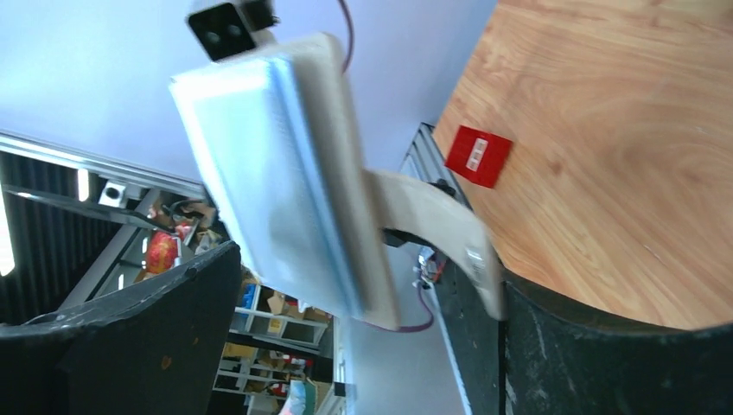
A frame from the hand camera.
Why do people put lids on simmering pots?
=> To keep heat and steam in
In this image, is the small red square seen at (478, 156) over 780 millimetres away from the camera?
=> No.
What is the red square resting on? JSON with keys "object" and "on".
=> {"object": "red square", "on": "wooden tabletop"}
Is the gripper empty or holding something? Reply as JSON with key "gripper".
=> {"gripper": "holding something"}
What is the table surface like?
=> It is a light brown wood-grain surface.
